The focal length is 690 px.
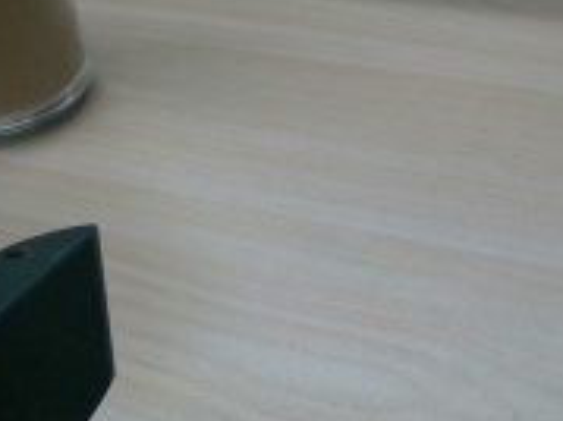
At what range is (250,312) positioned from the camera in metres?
0.179

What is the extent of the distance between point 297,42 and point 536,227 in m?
0.129

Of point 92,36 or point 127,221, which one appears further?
point 92,36

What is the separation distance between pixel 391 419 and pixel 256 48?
16.6 cm

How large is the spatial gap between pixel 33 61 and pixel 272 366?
0.129m

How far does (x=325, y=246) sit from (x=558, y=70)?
0.118m

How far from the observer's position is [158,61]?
0.892 feet

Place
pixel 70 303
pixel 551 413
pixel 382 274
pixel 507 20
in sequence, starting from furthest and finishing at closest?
pixel 507 20, pixel 382 274, pixel 551 413, pixel 70 303

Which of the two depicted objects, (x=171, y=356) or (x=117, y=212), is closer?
(x=171, y=356)

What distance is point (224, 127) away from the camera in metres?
0.236

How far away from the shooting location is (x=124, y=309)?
0.185 metres

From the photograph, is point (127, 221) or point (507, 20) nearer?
point (127, 221)

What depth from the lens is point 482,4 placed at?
277 millimetres

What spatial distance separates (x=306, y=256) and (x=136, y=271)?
46 mm

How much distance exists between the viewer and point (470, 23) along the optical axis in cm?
26.8

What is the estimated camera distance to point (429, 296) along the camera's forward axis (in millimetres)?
174

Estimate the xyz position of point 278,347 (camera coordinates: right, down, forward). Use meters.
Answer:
(0.000, 0.033, 0.170)

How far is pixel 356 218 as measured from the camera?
7.79 inches

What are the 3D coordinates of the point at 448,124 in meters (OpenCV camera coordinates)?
(0.056, -0.029, 0.223)

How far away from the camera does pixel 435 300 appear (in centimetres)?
17.3

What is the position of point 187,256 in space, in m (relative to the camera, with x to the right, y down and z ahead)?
(-0.025, 0.013, 0.195)

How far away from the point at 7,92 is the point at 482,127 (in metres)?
0.153

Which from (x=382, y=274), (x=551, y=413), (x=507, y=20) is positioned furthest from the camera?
(x=507, y=20)
